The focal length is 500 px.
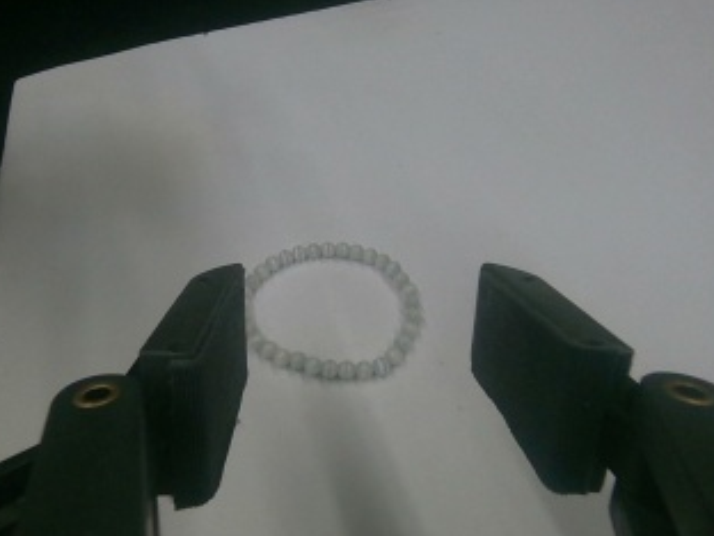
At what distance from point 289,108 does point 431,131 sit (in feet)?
0.254

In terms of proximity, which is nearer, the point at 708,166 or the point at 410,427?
the point at 410,427

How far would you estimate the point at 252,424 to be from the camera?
157 millimetres

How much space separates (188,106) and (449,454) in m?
0.226

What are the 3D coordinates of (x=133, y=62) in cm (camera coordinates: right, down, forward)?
(-14.3, -13.2, 30.6)

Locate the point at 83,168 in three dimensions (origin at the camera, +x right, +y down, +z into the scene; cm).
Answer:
(-13.9, -5.1, 24.0)

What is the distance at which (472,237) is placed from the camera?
20.7 cm

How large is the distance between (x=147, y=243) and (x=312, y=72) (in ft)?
0.490

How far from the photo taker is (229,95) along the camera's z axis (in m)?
0.279

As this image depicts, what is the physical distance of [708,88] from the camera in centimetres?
27.0

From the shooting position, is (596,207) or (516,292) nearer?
(516,292)

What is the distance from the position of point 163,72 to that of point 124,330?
18.9 centimetres

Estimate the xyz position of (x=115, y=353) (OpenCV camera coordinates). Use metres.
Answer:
(-0.088, 0.031, 0.173)

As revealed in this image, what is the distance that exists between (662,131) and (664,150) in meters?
0.014

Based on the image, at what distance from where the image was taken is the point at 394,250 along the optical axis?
203 millimetres

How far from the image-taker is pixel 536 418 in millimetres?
82

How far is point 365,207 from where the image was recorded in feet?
0.720

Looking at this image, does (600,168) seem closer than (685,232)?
No

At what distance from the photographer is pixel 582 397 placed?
7.3 cm

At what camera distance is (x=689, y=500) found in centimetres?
5.5

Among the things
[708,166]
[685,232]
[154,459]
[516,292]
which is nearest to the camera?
[154,459]

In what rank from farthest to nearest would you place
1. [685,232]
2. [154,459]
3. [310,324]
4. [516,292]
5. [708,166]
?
[708,166]
[685,232]
[310,324]
[516,292]
[154,459]

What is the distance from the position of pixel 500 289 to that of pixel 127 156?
0.720 feet
